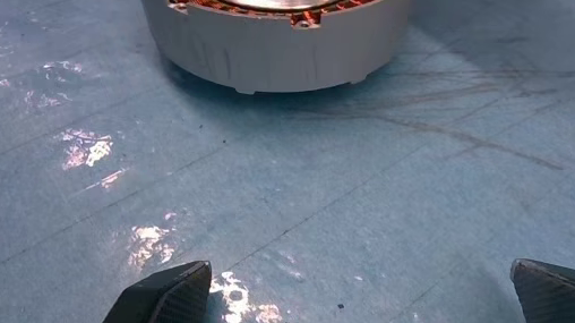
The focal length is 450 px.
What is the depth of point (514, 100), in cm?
15.2
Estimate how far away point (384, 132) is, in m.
0.141
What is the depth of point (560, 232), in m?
0.123
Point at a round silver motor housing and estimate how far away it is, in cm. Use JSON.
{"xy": [250, 53], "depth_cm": 12.4}
